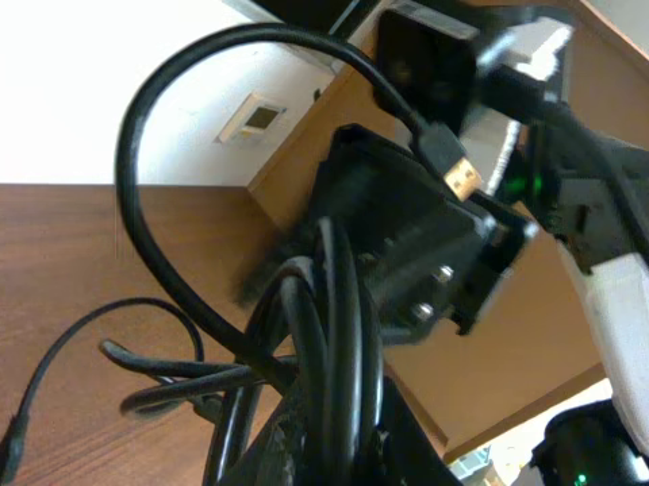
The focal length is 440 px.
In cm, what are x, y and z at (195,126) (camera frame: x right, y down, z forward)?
(-23.9, -21.8, 83.3)

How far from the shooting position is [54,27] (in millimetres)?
524

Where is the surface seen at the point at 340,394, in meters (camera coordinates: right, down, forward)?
(0.003, 0.026, 0.076)

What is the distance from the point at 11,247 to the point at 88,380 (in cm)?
20.9

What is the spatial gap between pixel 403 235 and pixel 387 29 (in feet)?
0.25

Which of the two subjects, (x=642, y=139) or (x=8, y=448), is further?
(x=642, y=139)

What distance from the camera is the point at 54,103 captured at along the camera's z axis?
60.6 cm

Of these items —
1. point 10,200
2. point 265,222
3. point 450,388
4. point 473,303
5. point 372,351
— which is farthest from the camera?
point 265,222

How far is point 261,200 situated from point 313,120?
9.88 inches

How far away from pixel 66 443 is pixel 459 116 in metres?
0.52

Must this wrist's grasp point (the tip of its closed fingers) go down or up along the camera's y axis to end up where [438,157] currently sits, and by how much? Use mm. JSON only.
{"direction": "up", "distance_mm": 67}

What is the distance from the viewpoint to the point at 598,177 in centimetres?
22.2

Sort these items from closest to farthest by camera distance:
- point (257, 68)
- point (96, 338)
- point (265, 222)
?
point (96, 338)
point (257, 68)
point (265, 222)

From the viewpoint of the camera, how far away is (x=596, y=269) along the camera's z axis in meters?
0.25

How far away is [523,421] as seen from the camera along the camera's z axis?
0.90 metres

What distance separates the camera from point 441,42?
14.5cm

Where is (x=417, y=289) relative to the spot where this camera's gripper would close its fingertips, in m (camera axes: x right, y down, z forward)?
(0.030, -0.016, 0.067)

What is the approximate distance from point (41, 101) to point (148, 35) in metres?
0.16

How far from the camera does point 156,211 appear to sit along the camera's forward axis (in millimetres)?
848

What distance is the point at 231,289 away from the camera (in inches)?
33.16

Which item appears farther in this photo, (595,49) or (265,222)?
(265,222)

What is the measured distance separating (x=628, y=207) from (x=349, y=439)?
216 mm

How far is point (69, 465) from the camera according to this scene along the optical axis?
468 millimetres

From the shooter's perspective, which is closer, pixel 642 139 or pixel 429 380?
pixel 642 139

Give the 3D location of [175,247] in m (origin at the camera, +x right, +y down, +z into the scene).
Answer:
(-0.269, 0.009, 0.814)

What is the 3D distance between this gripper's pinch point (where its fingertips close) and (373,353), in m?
0.02

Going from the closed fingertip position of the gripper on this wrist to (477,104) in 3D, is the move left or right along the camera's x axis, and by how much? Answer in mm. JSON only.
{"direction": "right", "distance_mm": 49}
